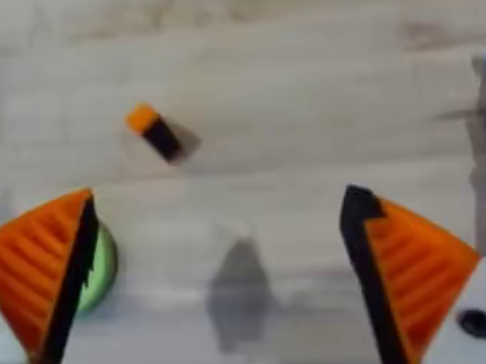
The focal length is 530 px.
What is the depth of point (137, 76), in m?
0.460
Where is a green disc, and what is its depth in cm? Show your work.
Pixel: (106, 261)
Opposite edges: (91, 310), (110, 235)
Apparent size = √((110 − 91)² + (310 − 235)²) = 77 px
True size ≈ 5.8 cm
Distance = focal length × true size / apparent size = 530 × 5.8 / 77 = 39.9 cm
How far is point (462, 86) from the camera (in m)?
0.414
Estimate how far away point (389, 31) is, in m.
0.434
